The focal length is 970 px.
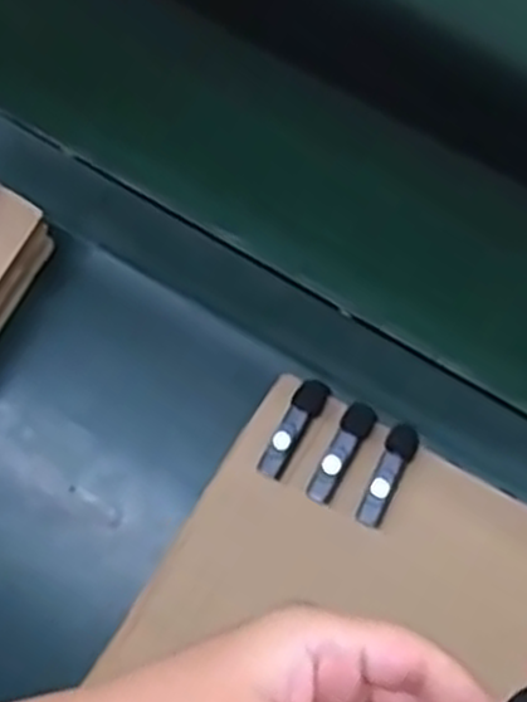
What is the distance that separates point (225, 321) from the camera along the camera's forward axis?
723mm

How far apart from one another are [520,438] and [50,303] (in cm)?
35.6

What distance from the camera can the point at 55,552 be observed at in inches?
26.26

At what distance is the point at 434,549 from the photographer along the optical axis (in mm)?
578

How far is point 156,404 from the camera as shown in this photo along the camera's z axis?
0.706 meters

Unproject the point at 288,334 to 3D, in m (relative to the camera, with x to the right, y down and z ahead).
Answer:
(0.019, -0.012, 0.715)

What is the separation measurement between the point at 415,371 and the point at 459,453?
2.64 inches

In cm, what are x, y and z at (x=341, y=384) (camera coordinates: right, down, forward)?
(5.7, 2.4, 70.3)

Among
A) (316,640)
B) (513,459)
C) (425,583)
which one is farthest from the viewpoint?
(513,459)

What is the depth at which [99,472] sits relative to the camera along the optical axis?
2.265 feet

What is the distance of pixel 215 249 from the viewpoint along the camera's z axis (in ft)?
2.418

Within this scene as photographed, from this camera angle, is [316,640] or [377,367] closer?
[316,640]

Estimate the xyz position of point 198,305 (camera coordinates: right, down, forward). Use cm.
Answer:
(-4.7, -3.3, 72.7)

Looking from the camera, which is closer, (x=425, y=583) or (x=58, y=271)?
(x=425, y=583)

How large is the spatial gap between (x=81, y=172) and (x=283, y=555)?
1.158ft

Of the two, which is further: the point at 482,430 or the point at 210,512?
the point at 482,430

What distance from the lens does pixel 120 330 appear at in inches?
28.55

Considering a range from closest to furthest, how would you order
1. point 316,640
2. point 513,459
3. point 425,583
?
point 316,640
point 425,583
point 513,459

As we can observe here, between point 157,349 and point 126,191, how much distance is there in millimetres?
127

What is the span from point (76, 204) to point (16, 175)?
0.048 metres

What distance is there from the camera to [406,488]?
1.908ft

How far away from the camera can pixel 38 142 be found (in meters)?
0.784

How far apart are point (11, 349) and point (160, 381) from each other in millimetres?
114
